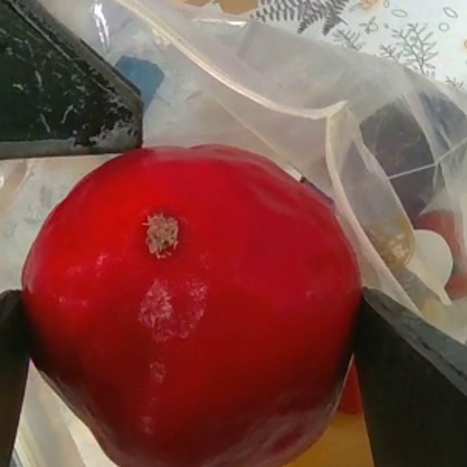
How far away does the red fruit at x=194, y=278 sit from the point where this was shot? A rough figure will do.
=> about 12 centimeters
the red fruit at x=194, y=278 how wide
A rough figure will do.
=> about 6 centimeters
